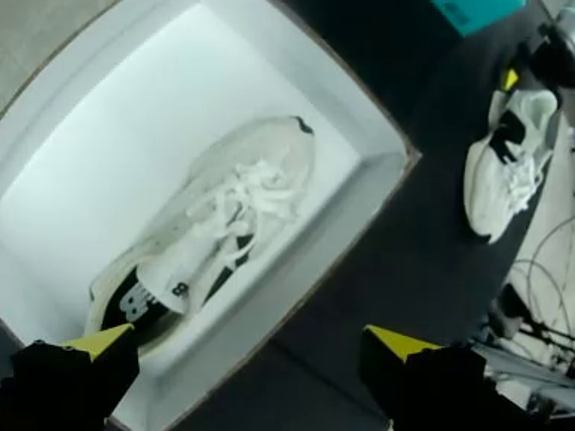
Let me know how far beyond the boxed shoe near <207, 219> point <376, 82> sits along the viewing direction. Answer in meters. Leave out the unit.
0.147
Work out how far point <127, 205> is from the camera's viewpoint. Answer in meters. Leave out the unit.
0.296
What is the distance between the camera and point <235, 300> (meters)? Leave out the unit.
0.334
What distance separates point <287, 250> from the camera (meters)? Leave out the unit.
0.344
